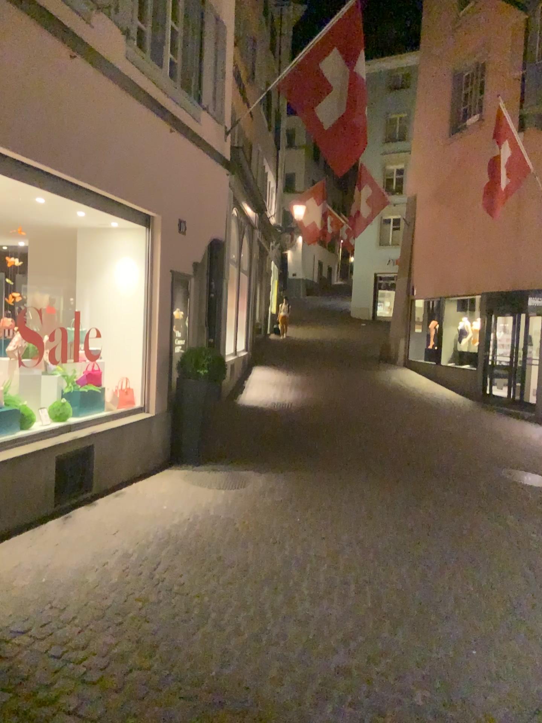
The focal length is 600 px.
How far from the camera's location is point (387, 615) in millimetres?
3773

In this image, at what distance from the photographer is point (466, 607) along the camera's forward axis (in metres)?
4.13

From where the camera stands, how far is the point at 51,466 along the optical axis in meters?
4.68

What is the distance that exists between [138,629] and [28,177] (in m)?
3.11

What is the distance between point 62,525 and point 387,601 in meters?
2.39

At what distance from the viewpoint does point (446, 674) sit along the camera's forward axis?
3.22m

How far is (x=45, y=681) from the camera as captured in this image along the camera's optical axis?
103 inches

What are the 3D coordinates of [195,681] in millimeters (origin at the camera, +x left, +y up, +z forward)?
(348, -1514, 2783)

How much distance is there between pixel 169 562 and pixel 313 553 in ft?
3.68

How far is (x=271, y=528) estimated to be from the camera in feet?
16.4

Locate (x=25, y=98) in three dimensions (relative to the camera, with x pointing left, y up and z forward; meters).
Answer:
(1.70, 1.77, 4.18)

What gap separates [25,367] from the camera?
4711 millimetres

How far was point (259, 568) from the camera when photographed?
4219mm

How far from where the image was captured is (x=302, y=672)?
2992mm

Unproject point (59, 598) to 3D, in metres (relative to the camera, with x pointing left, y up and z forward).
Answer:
(1.18, -1.38, 3.38)
